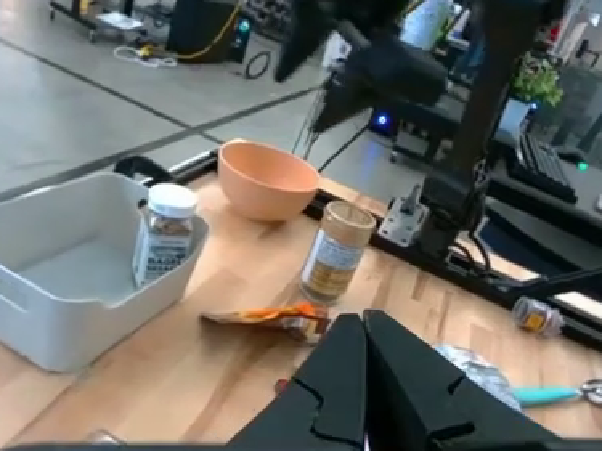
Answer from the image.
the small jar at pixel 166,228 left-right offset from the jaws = 0.147 m left.
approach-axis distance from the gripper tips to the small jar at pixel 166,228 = 0.364 m.
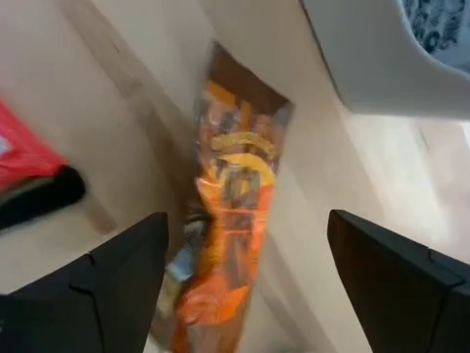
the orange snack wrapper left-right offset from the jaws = 0.003 m left.
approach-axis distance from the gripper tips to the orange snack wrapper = 0.036 m.
